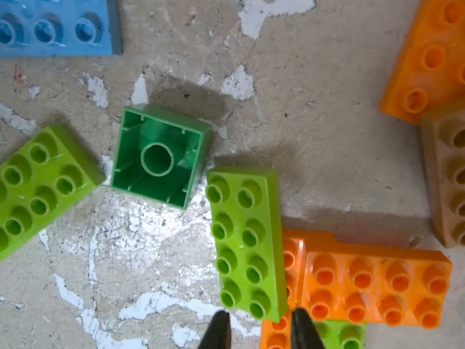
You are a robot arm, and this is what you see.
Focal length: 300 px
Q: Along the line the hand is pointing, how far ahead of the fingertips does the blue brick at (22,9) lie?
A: 6.6 cm
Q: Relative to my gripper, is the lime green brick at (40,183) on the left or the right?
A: left
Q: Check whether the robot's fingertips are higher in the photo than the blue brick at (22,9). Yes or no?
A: no
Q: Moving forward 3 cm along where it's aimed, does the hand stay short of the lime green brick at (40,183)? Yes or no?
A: yes
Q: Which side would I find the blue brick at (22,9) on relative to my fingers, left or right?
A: left
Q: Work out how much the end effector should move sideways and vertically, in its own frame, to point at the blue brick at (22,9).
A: 9.4 cm left / 8.4 cm up
